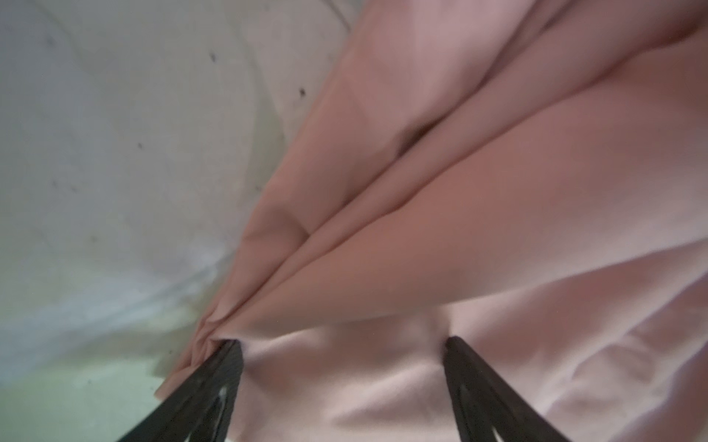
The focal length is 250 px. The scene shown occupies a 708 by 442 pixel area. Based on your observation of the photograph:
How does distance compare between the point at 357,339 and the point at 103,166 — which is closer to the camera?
the point at 103,166

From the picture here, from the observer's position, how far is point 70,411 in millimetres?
88

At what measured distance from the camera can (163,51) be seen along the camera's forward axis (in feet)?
0.21

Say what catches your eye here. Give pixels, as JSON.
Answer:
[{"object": "smooth leg cloth", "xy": [498, 192]}]

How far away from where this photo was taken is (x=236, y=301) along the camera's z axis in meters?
0.09

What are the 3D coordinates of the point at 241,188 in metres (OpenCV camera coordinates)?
(-0.034, -0.008, 0.081)

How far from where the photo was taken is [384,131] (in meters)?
0.08

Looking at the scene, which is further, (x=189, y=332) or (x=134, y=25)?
(x=189, y=332)

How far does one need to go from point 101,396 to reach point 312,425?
0.257 ft

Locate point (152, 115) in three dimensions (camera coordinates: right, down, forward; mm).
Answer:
(-53, -25, 69)

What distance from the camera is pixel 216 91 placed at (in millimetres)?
71

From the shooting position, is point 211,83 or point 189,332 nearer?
point 211,83

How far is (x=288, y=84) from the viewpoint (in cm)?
7.5

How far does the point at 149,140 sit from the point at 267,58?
0.04 m

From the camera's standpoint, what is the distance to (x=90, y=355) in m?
0.08

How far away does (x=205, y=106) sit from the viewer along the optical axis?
0.07 m

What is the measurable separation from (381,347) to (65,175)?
0.367 ft

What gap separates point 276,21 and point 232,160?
3.9 cm
